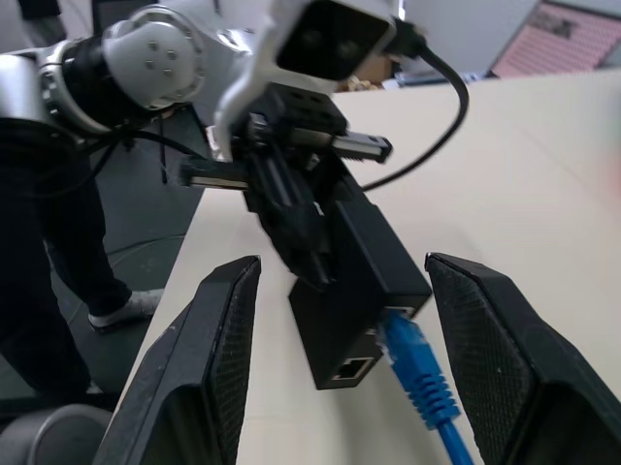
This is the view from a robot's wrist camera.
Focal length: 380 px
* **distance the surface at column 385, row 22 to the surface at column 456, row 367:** 119 mm
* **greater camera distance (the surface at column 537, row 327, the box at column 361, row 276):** the box at column 361, row 276
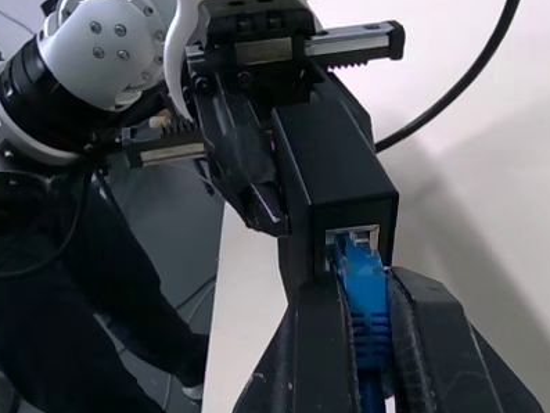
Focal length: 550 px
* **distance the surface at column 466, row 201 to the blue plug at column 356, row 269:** 191 mm
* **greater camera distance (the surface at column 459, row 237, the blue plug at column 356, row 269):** the surface at column 459, row 237
